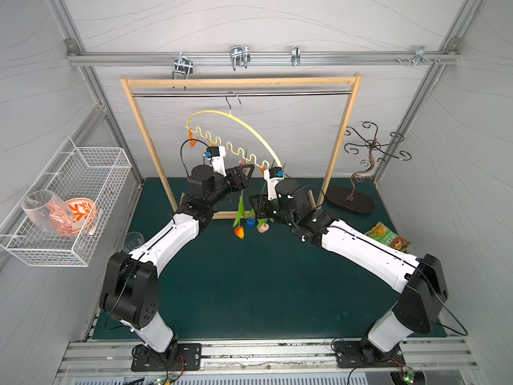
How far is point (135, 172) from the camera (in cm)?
121.0
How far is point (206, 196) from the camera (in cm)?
65.5
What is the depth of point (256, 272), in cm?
92.3
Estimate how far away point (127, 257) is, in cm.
47.3
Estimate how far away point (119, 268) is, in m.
0.460
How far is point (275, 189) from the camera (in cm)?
61.4
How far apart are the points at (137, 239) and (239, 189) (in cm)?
50.3
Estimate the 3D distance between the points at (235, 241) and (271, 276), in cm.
20.1
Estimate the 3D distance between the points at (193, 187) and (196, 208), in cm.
6.0
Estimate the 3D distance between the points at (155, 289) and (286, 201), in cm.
33.7
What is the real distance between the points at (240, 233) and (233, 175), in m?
0.278
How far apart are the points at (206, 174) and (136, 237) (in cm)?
50.1
